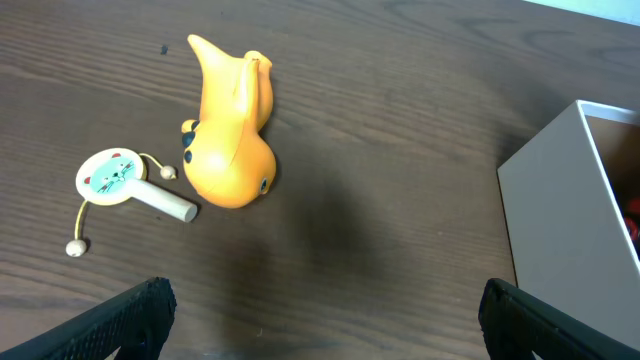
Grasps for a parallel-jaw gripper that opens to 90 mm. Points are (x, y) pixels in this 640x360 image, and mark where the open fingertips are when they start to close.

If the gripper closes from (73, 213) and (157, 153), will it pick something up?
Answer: Yes

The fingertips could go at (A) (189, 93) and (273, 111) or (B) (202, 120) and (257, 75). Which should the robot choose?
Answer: A

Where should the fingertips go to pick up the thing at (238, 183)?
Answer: [[180, 120], [273, 113]]

